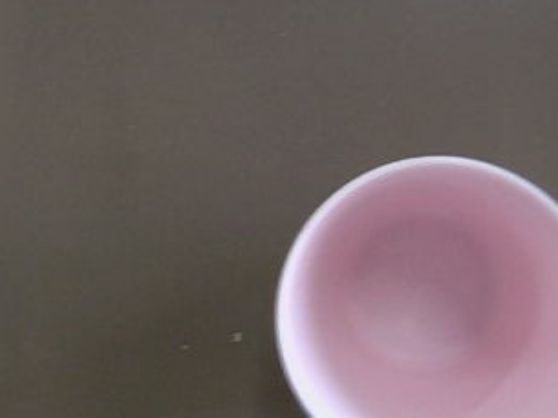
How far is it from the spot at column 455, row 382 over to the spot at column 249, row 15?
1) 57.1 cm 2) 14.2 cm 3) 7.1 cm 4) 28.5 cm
2
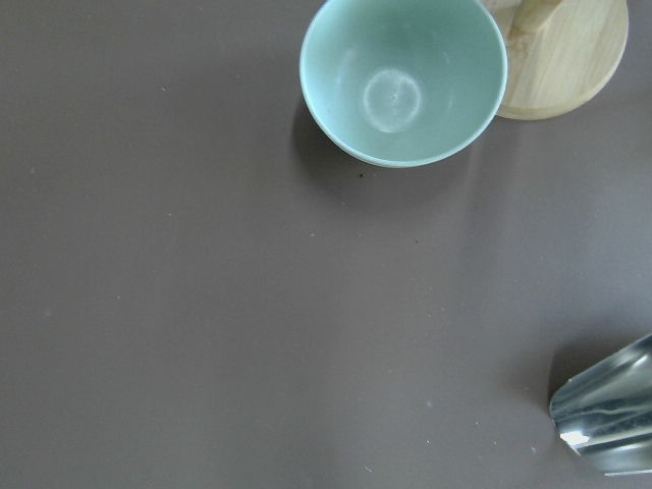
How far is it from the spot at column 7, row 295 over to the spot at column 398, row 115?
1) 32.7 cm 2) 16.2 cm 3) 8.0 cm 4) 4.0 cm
1
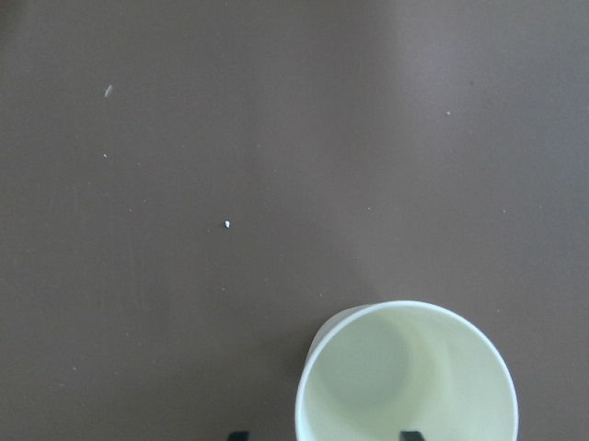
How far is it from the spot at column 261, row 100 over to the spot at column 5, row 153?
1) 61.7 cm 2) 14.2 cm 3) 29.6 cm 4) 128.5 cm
2
